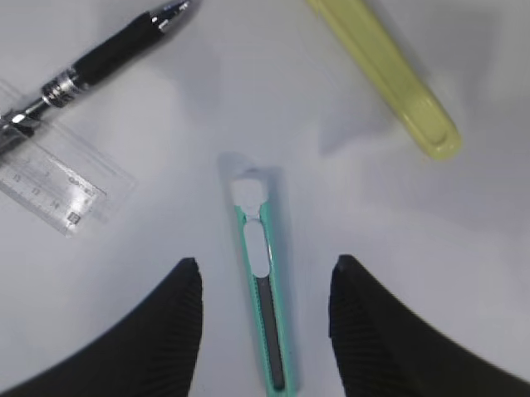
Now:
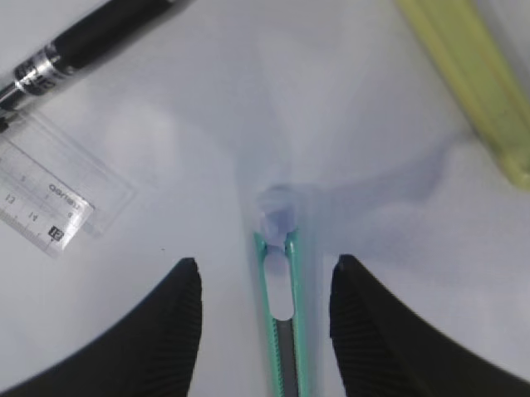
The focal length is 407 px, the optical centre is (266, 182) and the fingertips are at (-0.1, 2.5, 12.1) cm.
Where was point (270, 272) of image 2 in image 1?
[248, 235]
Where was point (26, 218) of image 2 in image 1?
[49, 206]
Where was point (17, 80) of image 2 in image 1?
[44, 95]
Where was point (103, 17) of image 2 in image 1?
[113, 44]
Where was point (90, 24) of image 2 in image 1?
[103, 50]
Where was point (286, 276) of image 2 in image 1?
[261, 238]
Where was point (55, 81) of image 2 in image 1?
[74, 96]
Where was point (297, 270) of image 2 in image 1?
[270, 233]
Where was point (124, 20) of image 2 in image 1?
[129, 45]
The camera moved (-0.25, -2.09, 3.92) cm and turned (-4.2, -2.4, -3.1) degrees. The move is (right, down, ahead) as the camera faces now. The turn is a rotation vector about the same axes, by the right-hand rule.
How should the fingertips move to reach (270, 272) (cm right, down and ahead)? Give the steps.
Same point in image 1: (248, 235)
Lens distortion: small
With the camera's turn undone = (248, 235) rotated by (4.2, 2.4, 3.1) degrees = (263, 204)
Shift in y = 204 − 272 = -68 px
Pixels from centre = 204 − 182 = 22 px
Depth = (focal length × move down − pixels from centre × move ahead) / shift = (407 × (-2.09) − 22 × 3.92) / (-68) = (-850.63 − 86.24) / (-68) = -936.87 / (-68) = 13.8 cm
Right of the camera = (x − centre x) × depth / focal length = (270 − 266) × 13.8 / 407 = 0.1 cm
Down from the camera = (y − centre y) × depth / focal length = (272 − 182) × 13.8 / 407 = 3.1 cm
Offset = (right, down, depth) − fingertips = (0.1, 3.1, 13.8) − (-0.1, 2.5, 12.1) = (0.2, 0.6, 1.7) cm
Would closing now pinch that exact spot? maybe
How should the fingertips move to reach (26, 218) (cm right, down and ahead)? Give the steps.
Same point in image 1: (49, 206)
Lens distortion: small
With the camera's turn undone = (49, 206) rotated by (4.2, 2.4, 3.1) degrees = (70, 165)
Shift in y = 165 − 218 = -53 px
Pixels from centre = 165 − 182 = -17 px
Depth = (focal length × move down − pixels from centre × move ahead) / shift = (407 × (-2.09) − (-17) × 3.92) / (-53) = (-850.63 − (-66.64)) / (-53) = -783.99 / (-53) = 14.8 cm
Right of the camera = (x − centre x) × depth / focal length = (26 − 266) × 14.8 / 407 = -8.7 cm
Down from the camera = (y − centre y) × depth / focal length = (218 − 182) × 14.8 / 407 = 1.3 cm
Offset = (right, down, depth) − fingertips = (-8.7, 1.3, 14.8) − (-0.1, 2.5, 12.1) = (-8.6, -1.2, 2.7) cm
Would closing now pinch that exact spot? no
